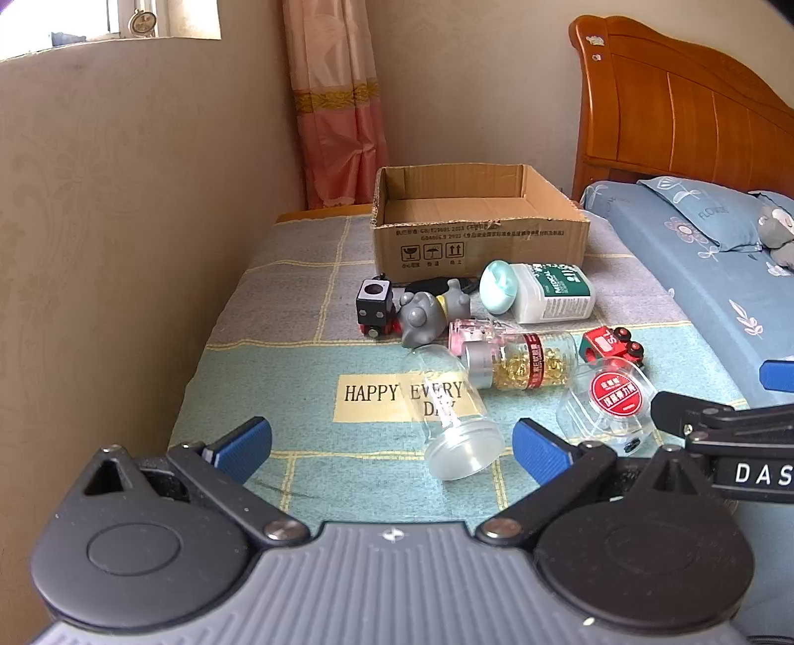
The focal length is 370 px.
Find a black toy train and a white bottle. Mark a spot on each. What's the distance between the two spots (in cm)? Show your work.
Black toy train: at (376, 310), depth ~ 33.7 cm
White bottle: at (552, 292), depth ~ 33.6 cm
Difference across the image ~ 17.1 cm
Depth difference = 33.7 - 33.6 = 0.1 cm
Straight-line distance = sqrt(difference across the image**2 + depth difference**2) = sqrt(17.1**2 + 0.1**2) = 17.1 cm
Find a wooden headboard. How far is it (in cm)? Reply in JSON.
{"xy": [665, 106], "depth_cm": 84.4}
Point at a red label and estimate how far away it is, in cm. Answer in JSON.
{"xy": [613, 390], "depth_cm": 24.1}
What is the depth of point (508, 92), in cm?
104.1
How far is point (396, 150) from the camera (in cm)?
119.7
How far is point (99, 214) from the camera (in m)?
0.263
